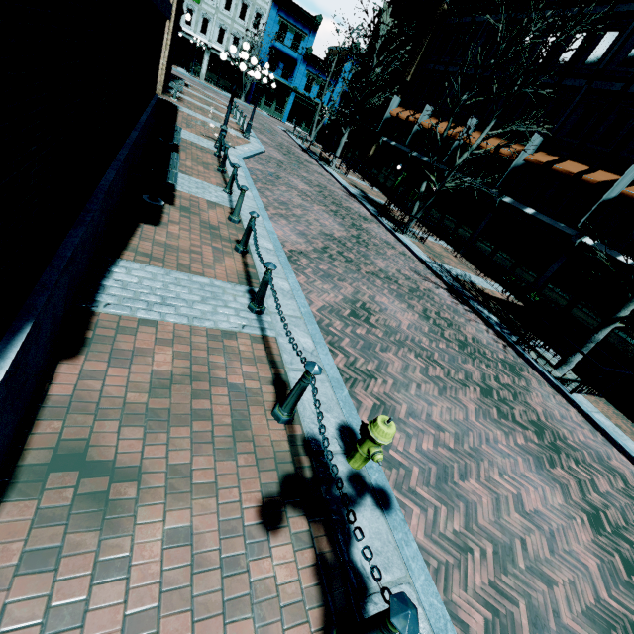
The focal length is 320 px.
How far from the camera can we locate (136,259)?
16.0ft

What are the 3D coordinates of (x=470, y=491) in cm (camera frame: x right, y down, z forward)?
(206, 235, 426)

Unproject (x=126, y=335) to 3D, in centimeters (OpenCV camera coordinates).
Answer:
(-220, 21, 366)

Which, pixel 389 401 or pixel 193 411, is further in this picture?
pixel 389 401

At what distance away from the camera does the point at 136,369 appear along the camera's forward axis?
11.1 ft

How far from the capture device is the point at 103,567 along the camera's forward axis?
2.11 meters

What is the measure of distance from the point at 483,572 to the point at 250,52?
160 feet

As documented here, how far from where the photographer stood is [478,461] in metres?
4.85

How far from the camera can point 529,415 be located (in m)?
6.77

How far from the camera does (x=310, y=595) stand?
8.13 ft

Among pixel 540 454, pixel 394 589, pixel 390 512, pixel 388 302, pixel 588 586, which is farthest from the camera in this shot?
pixel 388 302

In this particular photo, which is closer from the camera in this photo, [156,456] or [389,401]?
[156,456]

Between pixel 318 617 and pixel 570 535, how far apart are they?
4164mm

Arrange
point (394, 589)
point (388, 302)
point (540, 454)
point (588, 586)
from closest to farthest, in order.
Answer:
point (394, 589) < point (588, 586) < point (540, 454) < point (388, 302)

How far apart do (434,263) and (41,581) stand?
14373 millimetres

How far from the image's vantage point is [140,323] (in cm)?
390

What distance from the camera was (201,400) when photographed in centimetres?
341

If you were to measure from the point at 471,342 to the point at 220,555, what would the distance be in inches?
317

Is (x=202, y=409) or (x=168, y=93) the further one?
(x=168, y=93)

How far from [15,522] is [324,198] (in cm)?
1506

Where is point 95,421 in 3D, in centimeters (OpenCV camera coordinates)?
(-195, 92, 279)

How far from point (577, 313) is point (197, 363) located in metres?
16.7

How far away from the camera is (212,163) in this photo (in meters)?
11.0
